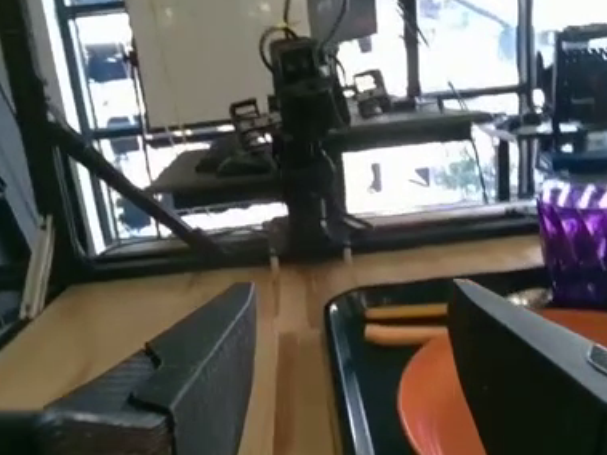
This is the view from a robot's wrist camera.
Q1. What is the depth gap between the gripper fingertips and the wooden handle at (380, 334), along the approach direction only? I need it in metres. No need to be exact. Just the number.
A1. 0.34

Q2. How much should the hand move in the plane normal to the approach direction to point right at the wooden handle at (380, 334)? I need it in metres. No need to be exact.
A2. right: 0.06, down: 0.24

